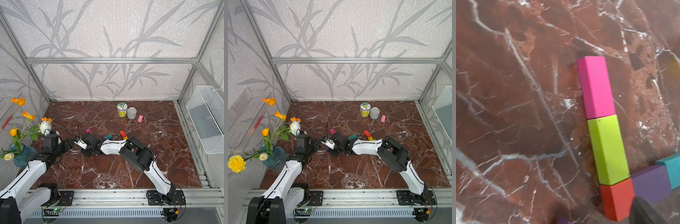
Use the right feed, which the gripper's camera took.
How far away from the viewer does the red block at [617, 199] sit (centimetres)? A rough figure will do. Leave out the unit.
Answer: 21
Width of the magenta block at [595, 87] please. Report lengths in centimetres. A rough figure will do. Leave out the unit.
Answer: 3
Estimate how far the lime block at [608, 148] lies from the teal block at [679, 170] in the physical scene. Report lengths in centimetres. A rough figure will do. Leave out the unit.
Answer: 12
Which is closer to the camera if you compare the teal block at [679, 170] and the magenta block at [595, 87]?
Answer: magenta block
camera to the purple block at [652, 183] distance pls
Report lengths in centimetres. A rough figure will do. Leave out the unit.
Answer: 24
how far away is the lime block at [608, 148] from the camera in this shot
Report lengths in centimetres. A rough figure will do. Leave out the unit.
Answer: 22
